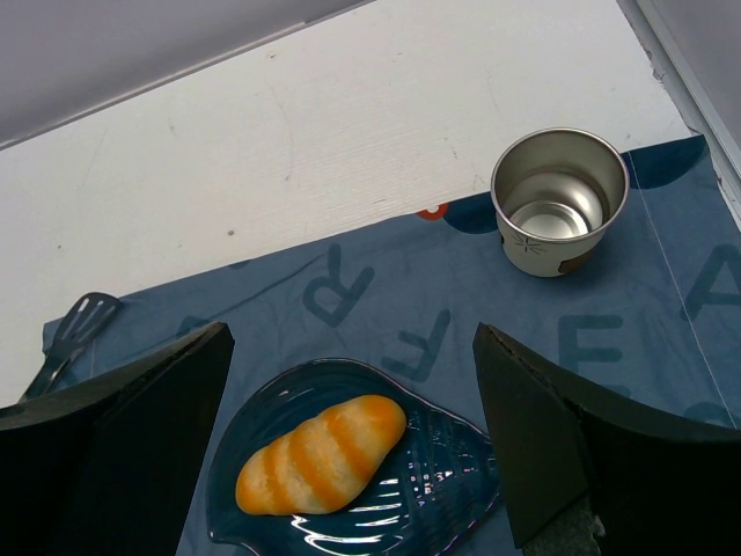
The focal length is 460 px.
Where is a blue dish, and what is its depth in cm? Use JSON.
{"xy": [457, 469], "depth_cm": 29.4}
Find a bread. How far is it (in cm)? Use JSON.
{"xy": [322, 453], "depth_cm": 29.4}
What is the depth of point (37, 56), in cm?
49.4
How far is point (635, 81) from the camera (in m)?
0.368
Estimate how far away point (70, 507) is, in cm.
6.7
